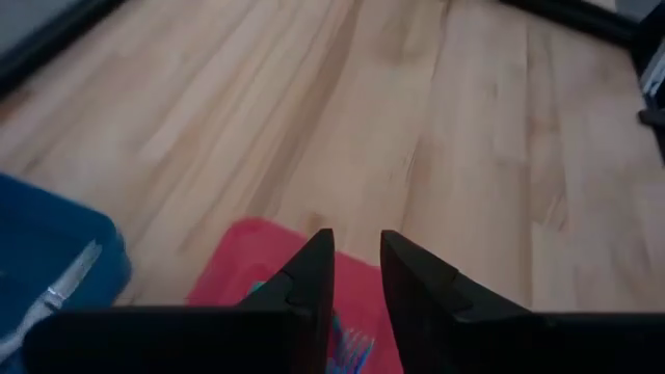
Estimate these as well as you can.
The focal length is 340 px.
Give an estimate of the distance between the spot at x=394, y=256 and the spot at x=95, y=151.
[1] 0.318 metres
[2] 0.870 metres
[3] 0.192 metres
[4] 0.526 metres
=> [1]
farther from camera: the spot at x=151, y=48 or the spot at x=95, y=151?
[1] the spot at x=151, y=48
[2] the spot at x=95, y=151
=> [1]
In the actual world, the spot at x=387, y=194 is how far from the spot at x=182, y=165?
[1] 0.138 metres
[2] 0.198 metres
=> [2]
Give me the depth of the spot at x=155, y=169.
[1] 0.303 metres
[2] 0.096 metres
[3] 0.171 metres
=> [1]
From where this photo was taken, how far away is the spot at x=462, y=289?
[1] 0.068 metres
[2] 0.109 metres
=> [1]
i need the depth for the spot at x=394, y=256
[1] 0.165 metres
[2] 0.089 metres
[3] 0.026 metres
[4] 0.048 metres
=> [2]
